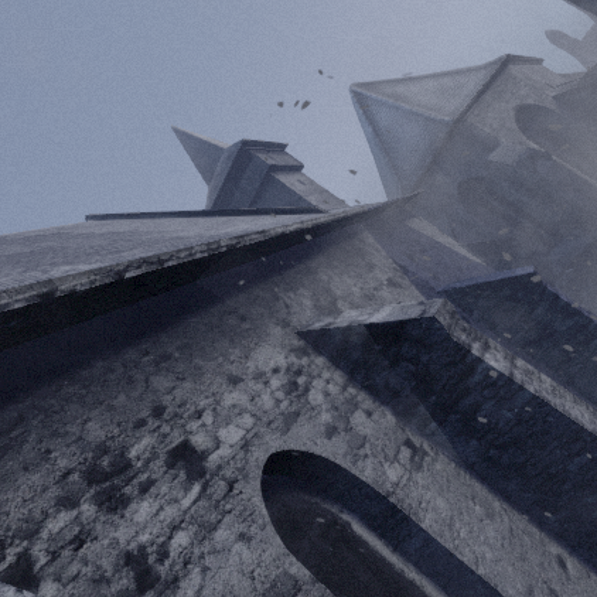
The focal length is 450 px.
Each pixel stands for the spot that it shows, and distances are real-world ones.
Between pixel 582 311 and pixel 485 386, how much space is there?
15.0 feet

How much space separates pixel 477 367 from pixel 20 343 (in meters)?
3.89

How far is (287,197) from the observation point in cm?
2053

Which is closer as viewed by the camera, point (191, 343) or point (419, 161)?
point (191, 343)

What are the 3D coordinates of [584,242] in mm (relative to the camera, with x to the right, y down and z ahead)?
(8465, -1627, 13634)

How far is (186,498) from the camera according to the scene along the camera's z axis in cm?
290

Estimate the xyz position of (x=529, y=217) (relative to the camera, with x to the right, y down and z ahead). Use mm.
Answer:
(7275, -2534, 14512)

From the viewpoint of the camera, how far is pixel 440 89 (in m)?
15.4

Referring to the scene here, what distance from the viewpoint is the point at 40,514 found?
2.41 meters

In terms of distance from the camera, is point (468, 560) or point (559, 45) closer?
point (468, 560)

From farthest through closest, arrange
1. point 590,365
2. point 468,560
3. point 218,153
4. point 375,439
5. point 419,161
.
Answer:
1. point 218,153
2. point 419,161
3. point 590,365
4. point 375,439
5. point 468,560

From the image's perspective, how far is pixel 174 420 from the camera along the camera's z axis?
3.34 metres

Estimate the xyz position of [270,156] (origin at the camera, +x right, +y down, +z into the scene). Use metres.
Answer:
(-1.31, -6.60, 21.37)

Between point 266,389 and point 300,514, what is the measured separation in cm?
109

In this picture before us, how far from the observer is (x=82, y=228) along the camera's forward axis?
34.1 feet

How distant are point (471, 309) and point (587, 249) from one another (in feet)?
25.0

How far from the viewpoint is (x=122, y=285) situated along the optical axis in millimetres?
3610

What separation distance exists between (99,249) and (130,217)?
578 centimetres

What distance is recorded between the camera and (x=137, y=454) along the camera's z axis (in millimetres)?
2975

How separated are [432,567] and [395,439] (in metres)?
1.13

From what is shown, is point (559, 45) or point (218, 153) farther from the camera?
point (559, 45)

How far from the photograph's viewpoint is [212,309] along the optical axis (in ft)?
15.4

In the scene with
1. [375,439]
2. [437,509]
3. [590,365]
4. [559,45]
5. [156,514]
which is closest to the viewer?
[156,514]
